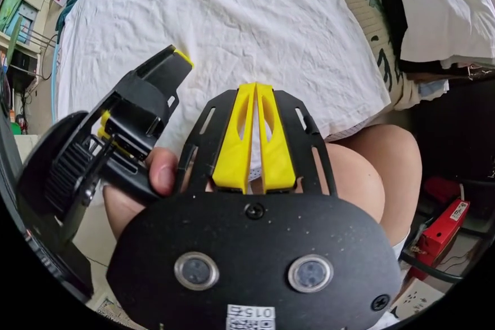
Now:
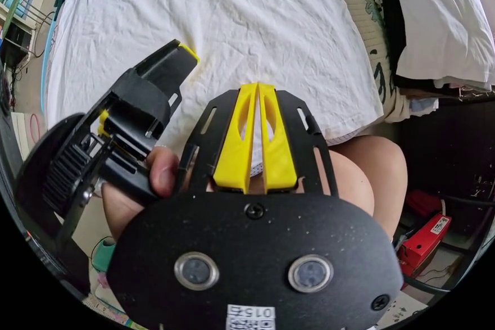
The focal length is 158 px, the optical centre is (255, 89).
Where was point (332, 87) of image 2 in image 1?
[332, 80]
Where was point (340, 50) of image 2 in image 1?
[338, 41]
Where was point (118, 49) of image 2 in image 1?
[119, 64]
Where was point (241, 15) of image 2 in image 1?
[233, 17]
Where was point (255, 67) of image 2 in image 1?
[251, 68]
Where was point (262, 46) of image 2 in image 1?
[256, 46]
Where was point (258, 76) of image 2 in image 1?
[255, 76]
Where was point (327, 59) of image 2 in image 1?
[325, 52]
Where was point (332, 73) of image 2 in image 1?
[332, 65]
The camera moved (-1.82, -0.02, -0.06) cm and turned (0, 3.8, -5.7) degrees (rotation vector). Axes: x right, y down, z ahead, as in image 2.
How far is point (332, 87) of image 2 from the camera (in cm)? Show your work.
Same point in image 1: (332, 80)
Lens distortion: too large to triangulate
Depth ≈ 24.1 cm
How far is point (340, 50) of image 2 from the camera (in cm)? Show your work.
Same point in image 1: (338, 41)
Lens distortion: too large to triangulate
Depth ≈ 25.6 cm
